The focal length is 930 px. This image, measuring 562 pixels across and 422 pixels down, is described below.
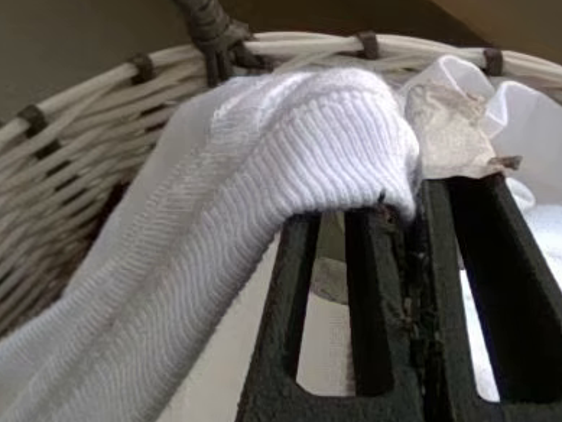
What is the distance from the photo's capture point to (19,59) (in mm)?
705

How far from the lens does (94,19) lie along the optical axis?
717mm

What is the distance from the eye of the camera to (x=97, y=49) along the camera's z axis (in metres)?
0.71

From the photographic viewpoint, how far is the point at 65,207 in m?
0.34

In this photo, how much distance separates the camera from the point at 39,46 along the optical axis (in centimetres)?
70.9

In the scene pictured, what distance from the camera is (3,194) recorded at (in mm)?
315

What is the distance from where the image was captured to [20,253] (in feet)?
1.10
